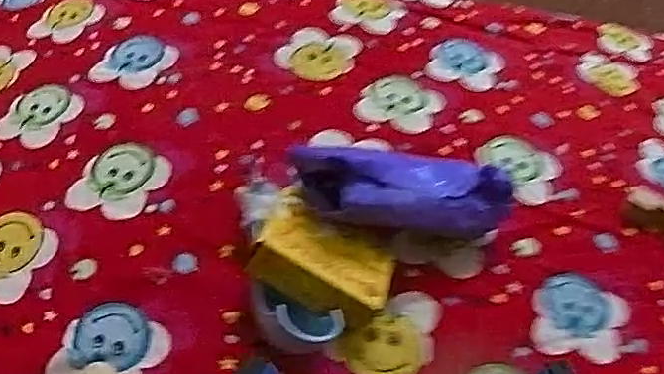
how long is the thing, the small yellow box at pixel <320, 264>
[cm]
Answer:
4.3 centimeters
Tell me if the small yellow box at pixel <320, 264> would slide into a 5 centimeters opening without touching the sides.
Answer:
yes
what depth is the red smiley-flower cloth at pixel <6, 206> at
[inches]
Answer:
7.6 inches
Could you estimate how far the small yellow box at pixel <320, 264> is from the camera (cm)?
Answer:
17.7 centimeters
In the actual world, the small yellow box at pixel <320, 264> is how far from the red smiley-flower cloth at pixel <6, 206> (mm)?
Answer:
129 millimeters
